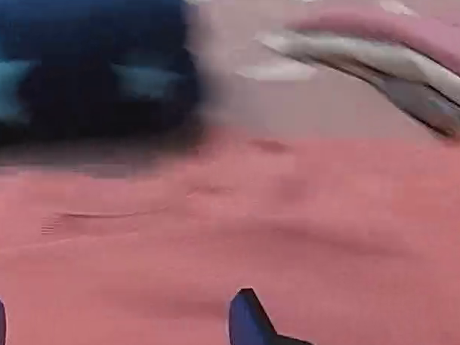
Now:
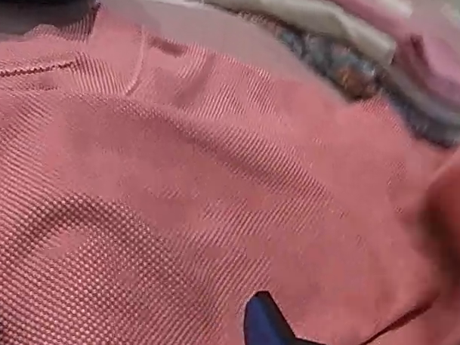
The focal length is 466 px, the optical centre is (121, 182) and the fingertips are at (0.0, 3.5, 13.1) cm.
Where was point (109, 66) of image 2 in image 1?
[228, 183]
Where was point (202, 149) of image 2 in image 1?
[310, 241]
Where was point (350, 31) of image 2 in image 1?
[429, 74]
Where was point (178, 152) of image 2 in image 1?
[291, 249]
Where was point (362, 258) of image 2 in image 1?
[452, 301]
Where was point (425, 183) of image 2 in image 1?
out of view
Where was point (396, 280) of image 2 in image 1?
out of view
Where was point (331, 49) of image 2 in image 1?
[415, 91]
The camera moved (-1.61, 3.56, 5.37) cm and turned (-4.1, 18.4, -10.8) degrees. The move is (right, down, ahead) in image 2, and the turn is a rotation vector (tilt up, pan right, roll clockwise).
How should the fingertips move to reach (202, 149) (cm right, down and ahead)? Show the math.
Same point in image 1: (310, 241)
Lens distortion: too large to triangulate
Depth by eye: about 18.2 cm
Right of the camera = (x - centre x) * depth / focal length = (202 - 121) * 18.2 / 466 = 3.2 cm
Down from the camera = (y - centre y) * depth / focal length = (149 - 182) * 18.2 / 466 = -1.3 cm
Offset = (right, down, depth) - fingertips = (3.2, -1.3, 18.2) - (0.0, 3.5, 13.1) = (3.2, -4.8, 5.1) cm
If I closed now, would that point be between the fingertips? no
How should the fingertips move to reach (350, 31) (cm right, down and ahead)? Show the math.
Same point in image 1: (429, 74)
Lens distortion: too large to triangulate
Depth by eye: about 25.7 cm
Right of the camera: about 14.4 cm
Down from the camera: about -9.6 cm
Offset = (right, down, depth) - fingertips = (14.4, -9.6, 25.7) - (0.0, 3.5, 13.1) = (14.4, -13.1, 12.6) cm
If I closed now, would that point be between the fingertips? no
